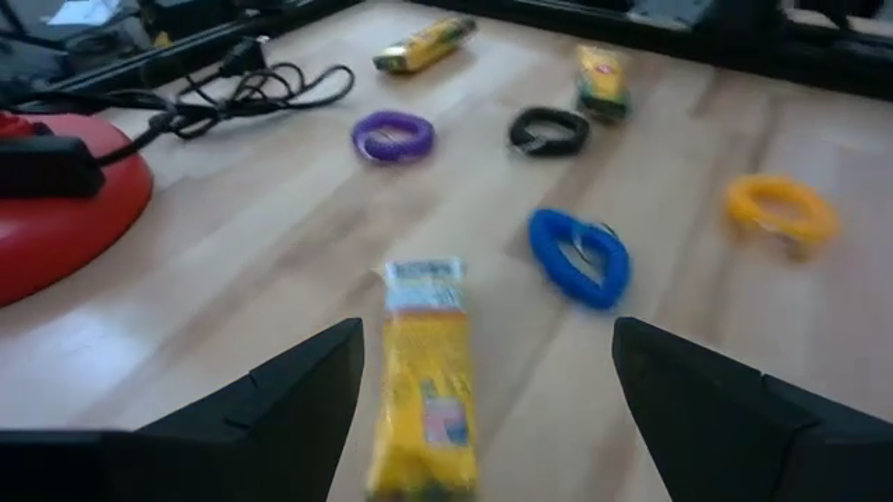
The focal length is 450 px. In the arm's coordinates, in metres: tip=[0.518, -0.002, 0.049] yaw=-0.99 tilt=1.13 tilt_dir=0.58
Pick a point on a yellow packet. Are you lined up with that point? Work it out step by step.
Yellow packet: at (423, 469)
Spot straight below the gripper: (480, 441)
Error right in the image ≈ -0.018 m
Error up in the image ≈ -0.016 m
Image right, in the arm's axes = (cos(yaw), sin(yaw)) = (cos(-0.99), sin(-0.99)) = (0.549, -0.836)
Image up, in the arm's axes = (-sin(yaw), cos(yaw)) = (0.836, 0.549)
Move = error right × image right + error up × image up = -0.018 × (0.549, -0.836) + (-0.016) × (0.836, 0.549) = (-0.023, 0.006) m
Goal = tip + move = (0.518, -0.002) + (-0.023, 0.006) = (0.495, 0.004) m
Distance to move = √((-0.023)² + 0.006²) = 0.024 m
Lined up (within 0.02 m)? 0.024 ≥ 0.02, so no
